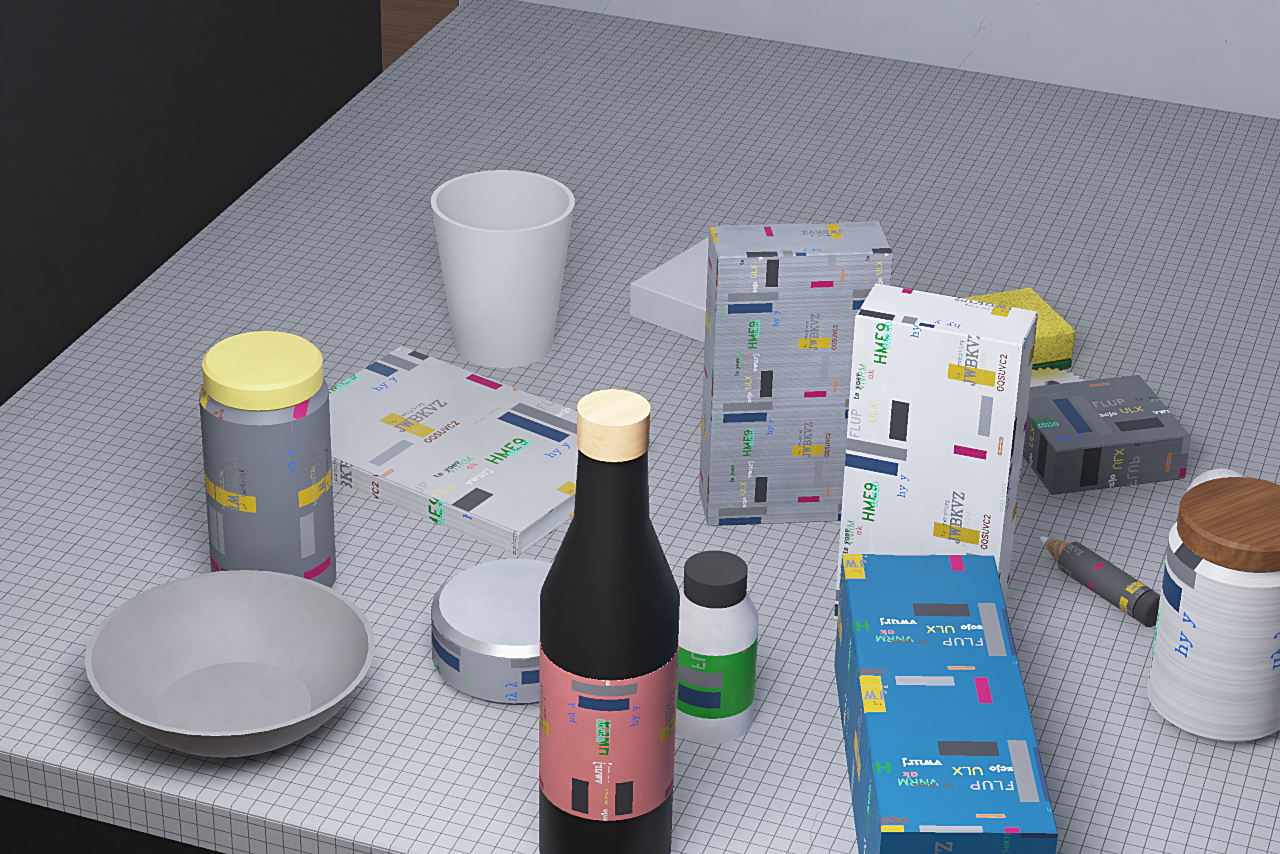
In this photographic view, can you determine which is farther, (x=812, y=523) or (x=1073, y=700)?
(x=812, y=523)

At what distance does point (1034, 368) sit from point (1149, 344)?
0.286 ft

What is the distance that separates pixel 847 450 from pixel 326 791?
305mm

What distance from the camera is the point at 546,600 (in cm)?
115.3

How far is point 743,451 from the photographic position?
1447 mm

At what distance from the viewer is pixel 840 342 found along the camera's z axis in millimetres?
1420

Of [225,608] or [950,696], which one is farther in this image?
[225,608]

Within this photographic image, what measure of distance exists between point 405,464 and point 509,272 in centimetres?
14.9

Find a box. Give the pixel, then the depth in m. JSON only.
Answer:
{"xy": [935, 427], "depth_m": 1.321}

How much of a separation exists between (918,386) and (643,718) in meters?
0.25

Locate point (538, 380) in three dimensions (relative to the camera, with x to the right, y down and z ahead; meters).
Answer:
(-0.060, -0.027, 1.605)

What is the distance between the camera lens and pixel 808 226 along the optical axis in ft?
4.66

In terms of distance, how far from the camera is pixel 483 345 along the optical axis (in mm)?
1609

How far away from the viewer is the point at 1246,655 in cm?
127.9

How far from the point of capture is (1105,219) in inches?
71.26

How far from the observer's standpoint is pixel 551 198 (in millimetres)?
1621

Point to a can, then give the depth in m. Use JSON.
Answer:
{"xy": [491, 630], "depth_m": 1.319}

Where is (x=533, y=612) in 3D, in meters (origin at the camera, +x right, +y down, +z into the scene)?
(-0.052, 0.091, 1.333)
